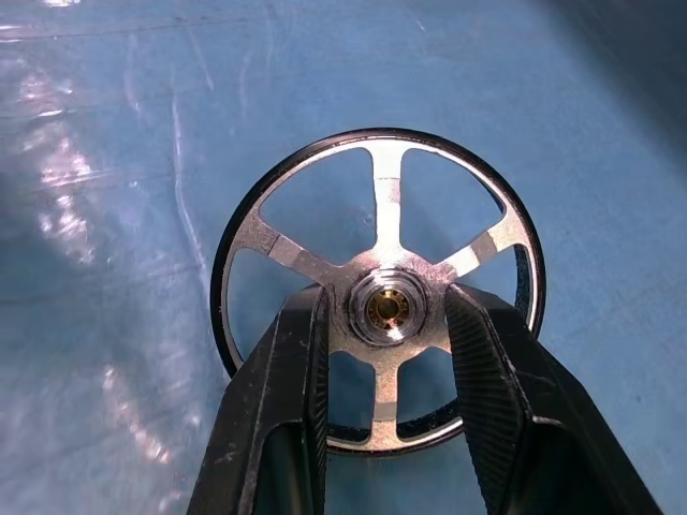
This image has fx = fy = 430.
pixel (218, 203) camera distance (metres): 0.153
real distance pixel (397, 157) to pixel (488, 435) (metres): 0.059
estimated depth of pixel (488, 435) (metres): 0.072
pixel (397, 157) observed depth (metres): 0.096
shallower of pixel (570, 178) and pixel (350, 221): pixel (350, 221)
